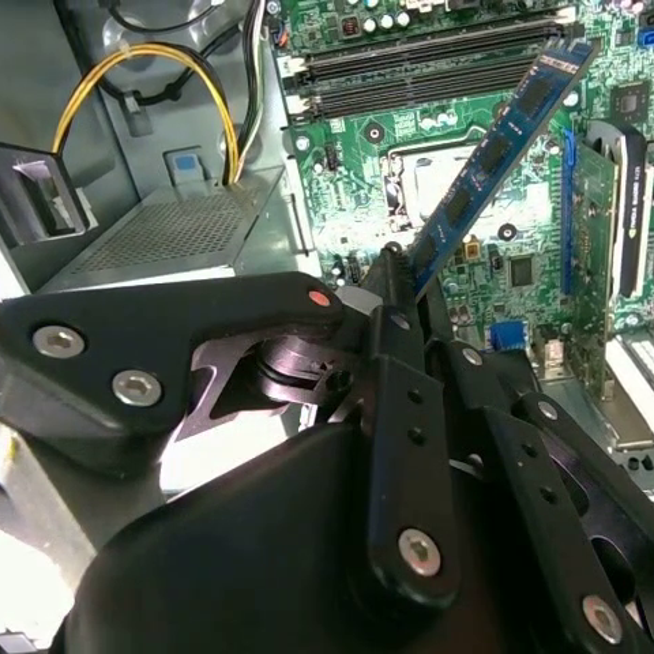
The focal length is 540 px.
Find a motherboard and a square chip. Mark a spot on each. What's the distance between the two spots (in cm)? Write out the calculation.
Motherboard: at (574, 259), depth ~ 33.2 cm
Square chip: at (628, 108), depth ~ 30.7 cm
Offset in the image plane ~ 8.7 cm
Depth offset = 33.2 - 30.7 = 2.5 cm
Distance = sqrt(offset in the image plane**2 + depth offset**2) = sqrt(8.7**2 + 2.5**2) = 9.1 cm
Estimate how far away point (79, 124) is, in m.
0.289
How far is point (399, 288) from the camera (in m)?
0.144
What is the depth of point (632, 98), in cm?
30.4
